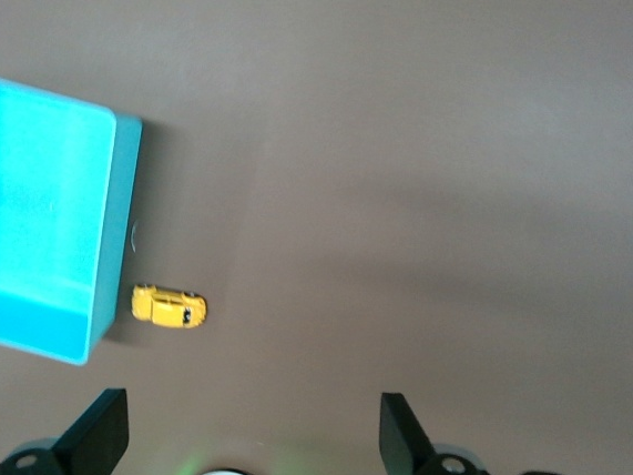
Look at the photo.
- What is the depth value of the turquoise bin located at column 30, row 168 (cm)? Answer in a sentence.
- The z-distance from the camera to the turquoise bin located at column 30, row 168 is 58.7 centimeters.
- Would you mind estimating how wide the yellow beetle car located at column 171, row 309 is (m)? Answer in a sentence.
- The width across the yellow beetle car located at column 171, row 309 works out to 0.049 meters.
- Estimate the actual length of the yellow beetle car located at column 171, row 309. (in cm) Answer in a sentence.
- The actual length of the yellow beetle car located at column 171, row 309 is close to 10.5 centimeters.
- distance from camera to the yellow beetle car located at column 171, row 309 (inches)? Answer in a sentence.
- The yellow beetle car located at column 171, row 309 appears at a camera distance of 23.4 inches.
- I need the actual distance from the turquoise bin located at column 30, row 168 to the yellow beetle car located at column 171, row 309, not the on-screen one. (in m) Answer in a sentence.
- A straight line from the turquoise bin located at column 30, row 168 to the yellow beetle car located at column 171, row 309 would be 0.274 meters long.
